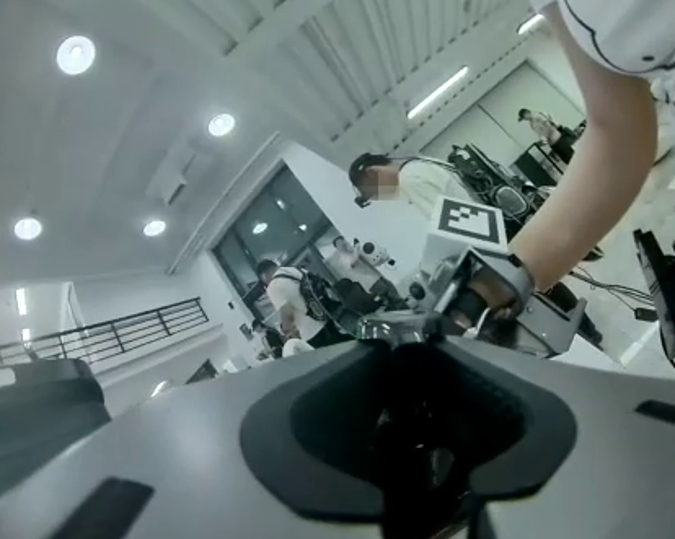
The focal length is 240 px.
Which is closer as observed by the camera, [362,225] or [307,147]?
[307,147]

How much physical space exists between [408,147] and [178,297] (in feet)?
19.963

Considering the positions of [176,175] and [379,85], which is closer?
[379,85]

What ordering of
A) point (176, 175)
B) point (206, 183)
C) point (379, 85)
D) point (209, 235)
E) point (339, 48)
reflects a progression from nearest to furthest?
point (339, 48), point (379, 85), point (176, 175), point (206, 183), point (209, 235)

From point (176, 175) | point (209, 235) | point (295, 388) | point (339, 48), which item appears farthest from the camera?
point (209, 235)

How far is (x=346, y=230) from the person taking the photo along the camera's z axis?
4.838m

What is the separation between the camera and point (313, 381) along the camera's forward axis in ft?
0.254

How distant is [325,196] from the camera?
486.9 cm

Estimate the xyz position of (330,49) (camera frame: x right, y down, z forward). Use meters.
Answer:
(-0.173, -1.841, 1.611)

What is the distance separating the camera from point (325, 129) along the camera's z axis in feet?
8.629

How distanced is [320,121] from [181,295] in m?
5.376

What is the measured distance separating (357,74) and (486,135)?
9.422ft

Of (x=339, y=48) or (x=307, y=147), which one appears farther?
(x=307, y=147)

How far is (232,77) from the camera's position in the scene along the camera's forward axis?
4.166 feet

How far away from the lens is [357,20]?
1414mm

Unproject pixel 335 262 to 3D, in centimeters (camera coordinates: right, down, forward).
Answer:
(-5.7, -13.5, 525.8)

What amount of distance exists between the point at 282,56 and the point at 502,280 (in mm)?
2178

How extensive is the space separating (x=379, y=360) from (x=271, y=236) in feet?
19.126

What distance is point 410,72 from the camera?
237.8 centimetres

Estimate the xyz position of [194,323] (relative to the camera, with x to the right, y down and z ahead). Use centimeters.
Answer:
(-335.0, 131.6, 571.6)

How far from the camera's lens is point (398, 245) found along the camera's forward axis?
451.9 cm

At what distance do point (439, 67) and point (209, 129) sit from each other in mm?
4012

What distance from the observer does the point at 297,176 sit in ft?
16.454
